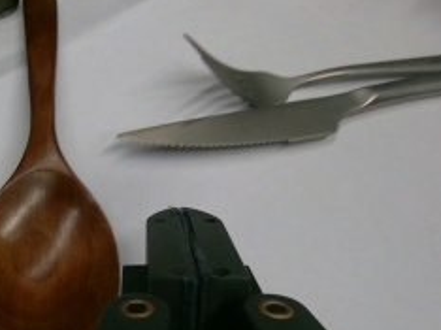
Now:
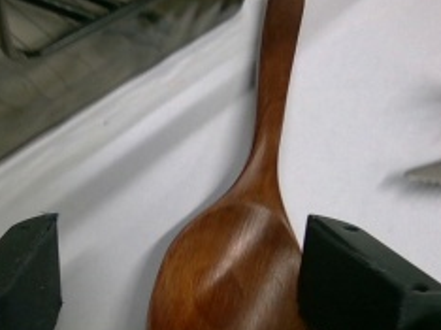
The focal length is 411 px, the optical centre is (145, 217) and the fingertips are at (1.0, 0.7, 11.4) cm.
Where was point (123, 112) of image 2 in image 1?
out of view
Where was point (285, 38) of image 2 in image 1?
[47, 33]
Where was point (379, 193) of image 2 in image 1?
[102, 156]
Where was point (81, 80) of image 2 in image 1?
out of view
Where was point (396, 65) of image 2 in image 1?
[155, 54]
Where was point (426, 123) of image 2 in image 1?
[168, 100]
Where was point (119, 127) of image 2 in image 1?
out of view
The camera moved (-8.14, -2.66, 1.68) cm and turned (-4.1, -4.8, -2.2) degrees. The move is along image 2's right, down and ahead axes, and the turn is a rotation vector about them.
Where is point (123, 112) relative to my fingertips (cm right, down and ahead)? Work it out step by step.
Match in image 1: out of view, so can't triangulate
Depth ≈ 14.2 cm
Right of the camera = (x − centre x) × depth / focal length = (123 − 145) × 14.2 / 411 = -0.8 cm
Down from the camera = (y − centre y) × depth / focal length = (112 − 217) × 14.2 / 411 = -3.6 cm
From the fingertips = (right, down, depth) − fingertips = (-0.8, -3.6, 14.2) − (1.0, 0.7, 11.4) = (-1.8, -4.3, 2.8) cm
If I closed now, would that point be between the fingertips? no
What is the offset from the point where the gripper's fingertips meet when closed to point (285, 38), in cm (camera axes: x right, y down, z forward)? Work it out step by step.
Match in image 1: (47, 33)
Lens distortion: small
Without the rotation = (47, 33) rotated by (4.1, 4.8, 2.2) degrees = (88, -3)
Shift in x = 88 − 285 = -197 px
Pixels from centre = 88 − 145 = -57 px
Depth = (focal length × move right − pixels from centre × move ahead) / shift = (411 × (-8.14) − (-57) × 1.68) / (-197) = (-3345.54 − (-95.76)) / (-197) = -3249.78 / (-197) = 16.5 cm
Right of the camera = (x − centre x) × depth / focal length = (285 − 145) × 16.5 / 411 = 5.6 cm
Down from the camera = (y − centre y) × depth / focal length = (38 − 217) × 16.5 / 411 = -7.2 cm
From the fingertips = (right, down, depth) − fingertips = (5.6, -7.2, 16.5) − (1.0, 0.7, 11.4) = (4.6, -7.9, 5.1) cm
If I closed now, would that point be between the fingertips? no
